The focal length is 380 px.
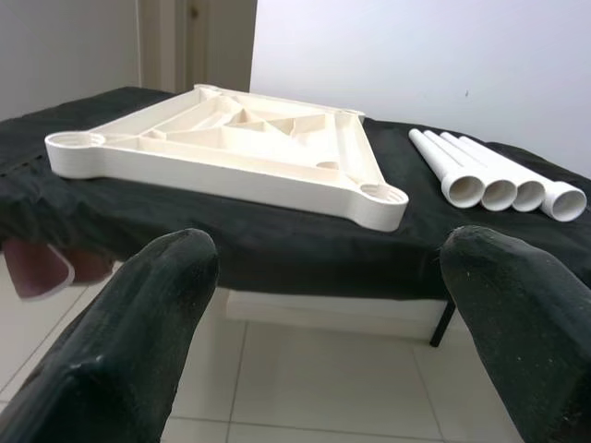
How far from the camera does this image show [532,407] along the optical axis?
67 mm

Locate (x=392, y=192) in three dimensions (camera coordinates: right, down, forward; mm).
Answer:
(91, -25, 367)

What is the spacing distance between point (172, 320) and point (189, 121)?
50.0 cm

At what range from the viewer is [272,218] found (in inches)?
13.22

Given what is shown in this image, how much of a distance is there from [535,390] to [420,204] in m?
0.38

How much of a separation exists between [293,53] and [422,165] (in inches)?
16.20

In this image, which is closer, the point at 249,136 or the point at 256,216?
the point at 256,216

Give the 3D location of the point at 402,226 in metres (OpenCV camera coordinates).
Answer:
(0.099, 0.008, 0.365)

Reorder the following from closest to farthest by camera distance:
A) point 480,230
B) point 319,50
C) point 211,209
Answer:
point 480,230 < point 211,209 < point 319,50

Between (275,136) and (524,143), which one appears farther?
(524,143)

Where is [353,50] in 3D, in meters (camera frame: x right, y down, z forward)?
(0.117, -0.365, 0.819)

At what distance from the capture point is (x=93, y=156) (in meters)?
0.34

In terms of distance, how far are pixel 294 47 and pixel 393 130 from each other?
11.08 inches

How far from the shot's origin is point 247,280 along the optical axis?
314mm

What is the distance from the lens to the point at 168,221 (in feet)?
0.99

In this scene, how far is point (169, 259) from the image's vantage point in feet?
0.25

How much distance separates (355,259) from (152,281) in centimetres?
26.2

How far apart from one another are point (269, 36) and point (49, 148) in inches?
23.94

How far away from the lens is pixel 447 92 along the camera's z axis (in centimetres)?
84.6

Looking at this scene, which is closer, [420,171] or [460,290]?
[460,290]

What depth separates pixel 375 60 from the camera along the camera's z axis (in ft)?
2.71

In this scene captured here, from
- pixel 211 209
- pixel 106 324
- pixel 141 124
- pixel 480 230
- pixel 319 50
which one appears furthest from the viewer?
pixel 319 50

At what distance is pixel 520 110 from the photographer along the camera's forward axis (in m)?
0.85
